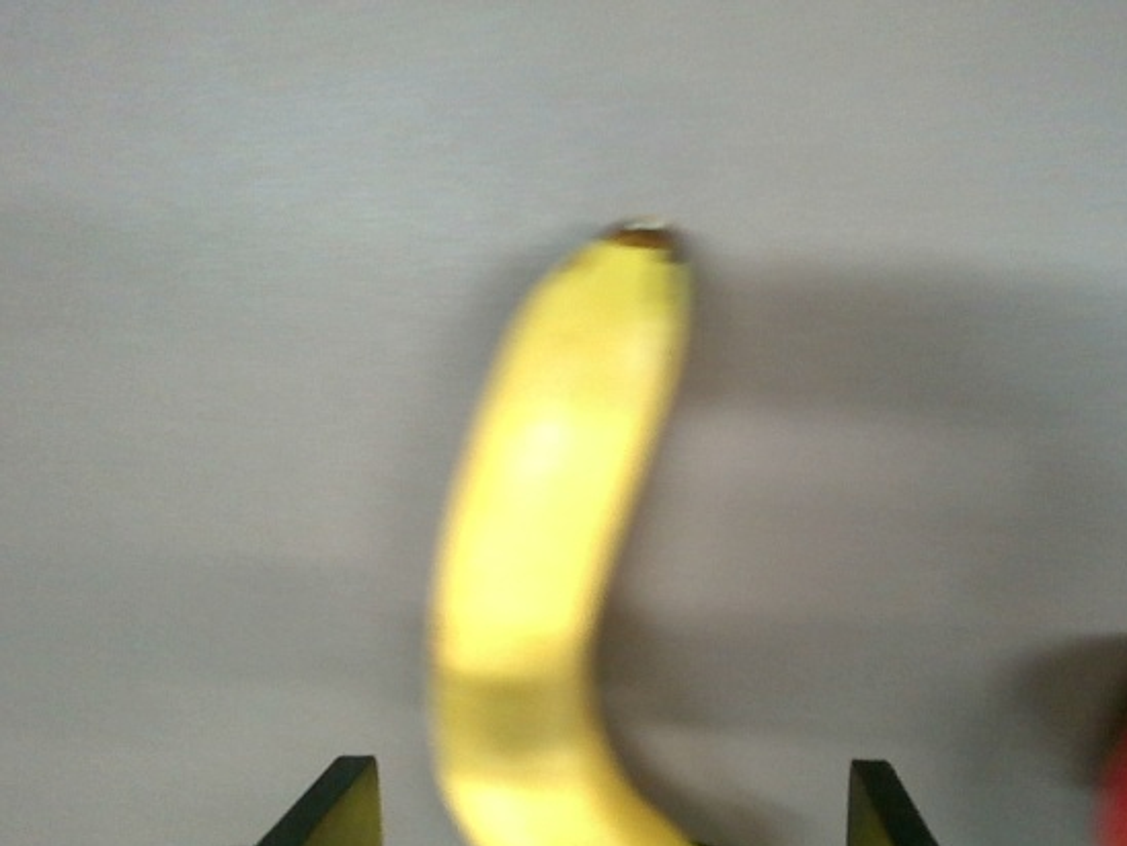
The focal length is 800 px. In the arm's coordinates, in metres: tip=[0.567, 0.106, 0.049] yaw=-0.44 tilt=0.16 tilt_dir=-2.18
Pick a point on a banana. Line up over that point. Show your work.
Banana: pixel (559, 830)
Going straight down, the gripper lands at: (631, 676)
Offset right in the image ≈ -0.016 m
Offset up in the image ≈ -0.023 m
Image right, in the arm's axes = (cos(yaw), sin(yaw)) = (cos(-0.44), sin(-0.44)) = (0.905, -0.426)
Image up, in the arm's axes = (-sin(yaw), cos(yaw)) = (0.426, 0.905)
Move = offset right × image right + offset up × image up = -0.016 × (0.905, -0.426) + (-0.023) × (0.426, 0.905) = (-0.024, -0.014) m
Target = tip + move = (0.567, 0.106) + (-0.024, -0.014) = (0.543, 0.092) m
Length of the move = √((-0.024)² + (-0.014)²) = 0.028 m
Lined up before moving (within 0.02 m)? 0.028 ≥ 0.02, so no
